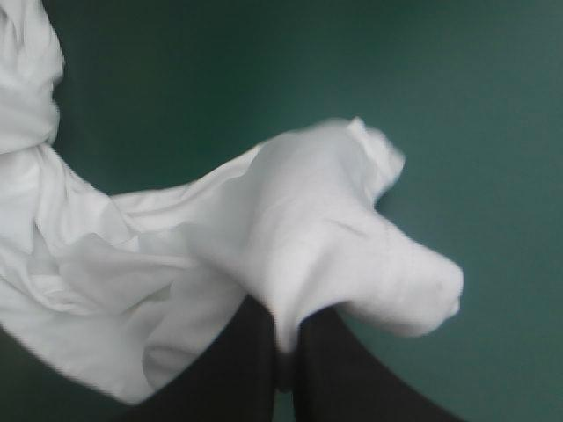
Query: What's the camera's distance to the point at (x=521, y=117), in cm?
Result: 38.7
Query: Work out how far the point at (x=512, y=360) is from the camera's viewpoint. I need it in cm.
Result: 34.3
Query: What is the direct line distance between the point at (x=472, y=139) and the point at (x=521, y=117), in cm?
Result: 4.6
Query: Tell me if the point at (x=478, y=149) is nearer to the camera than 78 cm.
Result: Yes
Query: checking depth order, the point at (x=469, y=352) or the point at (x=113, y=119) nearer the camera?
Result: point at (x=469, y=352)
Query: Which one's further back, the point at (x=163, y=401) or the point at (x=472, y=139)?
Result: point at (x=472, y=139)
